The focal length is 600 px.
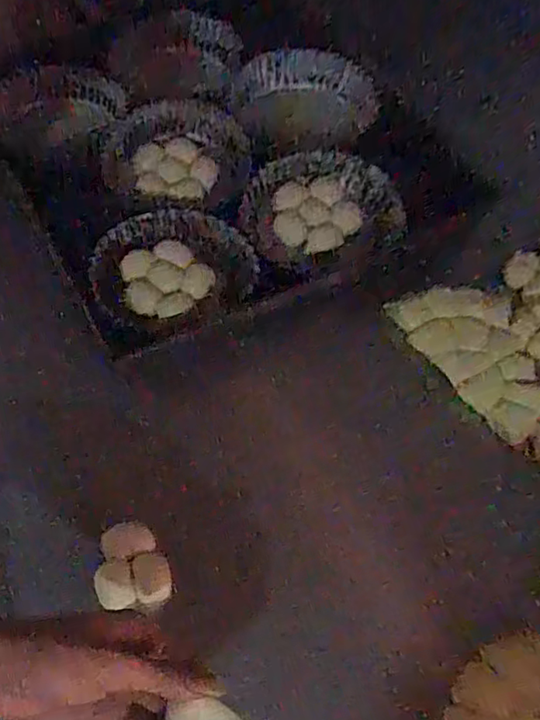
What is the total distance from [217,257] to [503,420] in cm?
32.3

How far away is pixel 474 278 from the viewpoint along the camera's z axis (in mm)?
678

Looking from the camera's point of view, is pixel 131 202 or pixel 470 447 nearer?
pixel 470 447

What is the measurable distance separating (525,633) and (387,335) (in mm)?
296

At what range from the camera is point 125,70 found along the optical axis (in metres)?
0.668

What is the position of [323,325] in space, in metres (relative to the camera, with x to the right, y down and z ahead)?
(0.048, -0.031, 0.644)

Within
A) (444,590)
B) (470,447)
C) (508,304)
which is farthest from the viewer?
(508,304)

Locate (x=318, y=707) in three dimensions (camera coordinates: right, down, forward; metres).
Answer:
(0.041, 0.298, 0.494)

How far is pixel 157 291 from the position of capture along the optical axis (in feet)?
2.077

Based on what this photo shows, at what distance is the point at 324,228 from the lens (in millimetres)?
698

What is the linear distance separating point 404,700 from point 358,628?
6.7cm

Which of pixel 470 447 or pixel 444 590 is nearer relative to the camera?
pixel 444 590

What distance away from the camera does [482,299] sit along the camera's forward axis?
26.35 inches

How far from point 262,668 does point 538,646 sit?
226 mm

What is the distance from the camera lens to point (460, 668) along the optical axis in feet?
1.671

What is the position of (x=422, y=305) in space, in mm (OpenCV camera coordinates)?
(144, -49, 659)

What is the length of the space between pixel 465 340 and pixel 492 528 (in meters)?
0.185

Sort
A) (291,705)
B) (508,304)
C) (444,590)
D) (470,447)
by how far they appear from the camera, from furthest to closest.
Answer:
(508,304)
(470,447)
(444,590)
(291,705)

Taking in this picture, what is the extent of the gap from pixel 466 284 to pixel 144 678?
1.674 ft

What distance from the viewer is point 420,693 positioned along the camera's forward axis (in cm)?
49.8

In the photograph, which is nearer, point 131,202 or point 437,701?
point 437,701

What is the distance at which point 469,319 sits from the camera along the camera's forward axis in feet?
2.151

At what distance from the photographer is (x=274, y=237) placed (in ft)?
2.254
